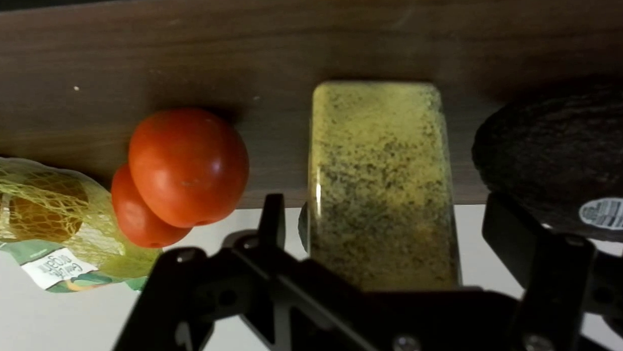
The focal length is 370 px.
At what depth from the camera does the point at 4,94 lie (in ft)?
0.58

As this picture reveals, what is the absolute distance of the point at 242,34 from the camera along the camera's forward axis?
5.29 inches

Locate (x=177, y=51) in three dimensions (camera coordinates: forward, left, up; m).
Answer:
(0.145, 0.052, 0.048)

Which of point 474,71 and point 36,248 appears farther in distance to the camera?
point 36,248

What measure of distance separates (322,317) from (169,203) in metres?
0.12

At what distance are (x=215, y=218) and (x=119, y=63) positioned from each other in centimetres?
8.2

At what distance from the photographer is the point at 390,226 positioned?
14.5 cm

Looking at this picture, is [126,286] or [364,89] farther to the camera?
[126,286]

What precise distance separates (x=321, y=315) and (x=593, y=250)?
0.09 m

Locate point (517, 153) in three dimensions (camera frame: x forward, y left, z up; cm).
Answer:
(15.3, -8.6, 0.9)

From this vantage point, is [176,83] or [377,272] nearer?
[377,272]

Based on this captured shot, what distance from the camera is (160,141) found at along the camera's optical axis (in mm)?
172

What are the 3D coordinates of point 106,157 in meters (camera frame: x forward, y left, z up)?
(0.257, 0.141, 0.013)

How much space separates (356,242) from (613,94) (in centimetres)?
11.0

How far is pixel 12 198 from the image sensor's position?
0.25m

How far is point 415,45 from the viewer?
5.46 inches

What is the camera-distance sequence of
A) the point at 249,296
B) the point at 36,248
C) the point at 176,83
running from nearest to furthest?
the point at 249,296, the point at 176,83, the point at 36,248

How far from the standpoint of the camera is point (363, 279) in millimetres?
140

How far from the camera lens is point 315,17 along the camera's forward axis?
12.6 centimetres

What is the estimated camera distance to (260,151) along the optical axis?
0.24m

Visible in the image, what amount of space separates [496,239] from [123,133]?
206 mm

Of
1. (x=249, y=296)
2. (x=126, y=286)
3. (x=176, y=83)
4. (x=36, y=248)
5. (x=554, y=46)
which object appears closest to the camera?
(x=249, y=296)

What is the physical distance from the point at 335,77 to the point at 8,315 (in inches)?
24.40
